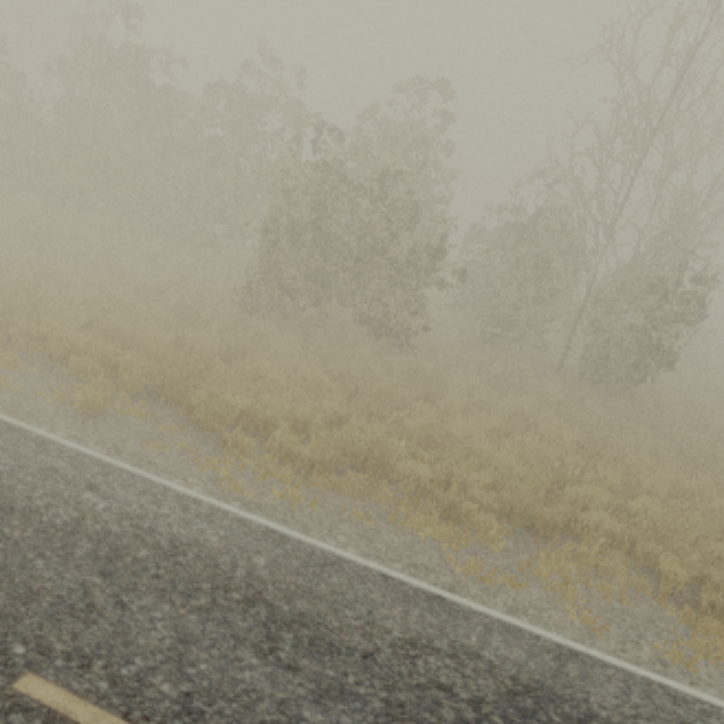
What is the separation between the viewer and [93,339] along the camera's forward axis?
11094mm

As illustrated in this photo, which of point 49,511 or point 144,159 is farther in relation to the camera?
point 144,159

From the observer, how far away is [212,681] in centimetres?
460

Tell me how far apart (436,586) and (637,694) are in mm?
2082

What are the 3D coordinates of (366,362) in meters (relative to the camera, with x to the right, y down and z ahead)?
(0.01, 0.08, 16.82)

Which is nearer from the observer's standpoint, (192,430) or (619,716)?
(619,716)

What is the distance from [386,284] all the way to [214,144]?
10.7 metres

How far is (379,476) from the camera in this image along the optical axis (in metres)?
10.1

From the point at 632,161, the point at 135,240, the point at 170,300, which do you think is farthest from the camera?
the point at 135,240

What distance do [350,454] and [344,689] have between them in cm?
574

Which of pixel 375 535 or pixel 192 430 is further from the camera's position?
pixel 192 430

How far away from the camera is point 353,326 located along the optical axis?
20.0m

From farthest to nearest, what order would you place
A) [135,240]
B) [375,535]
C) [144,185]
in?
1. [144,185]
2. [135,240]
3. [375,535]

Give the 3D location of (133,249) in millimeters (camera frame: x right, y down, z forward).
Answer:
(-7596, -3627, 23149)

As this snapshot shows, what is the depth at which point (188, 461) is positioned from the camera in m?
8.83

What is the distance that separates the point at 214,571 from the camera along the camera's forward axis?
607cm

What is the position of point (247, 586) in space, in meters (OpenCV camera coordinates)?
(-1.02, 2.00, 5.99)

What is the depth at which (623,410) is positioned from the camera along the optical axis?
19.7 meters

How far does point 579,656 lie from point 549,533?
333 centimetres

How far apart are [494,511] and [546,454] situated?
3.25 m

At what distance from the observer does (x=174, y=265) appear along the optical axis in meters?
22.8

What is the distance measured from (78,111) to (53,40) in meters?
25.9

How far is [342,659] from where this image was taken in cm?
536
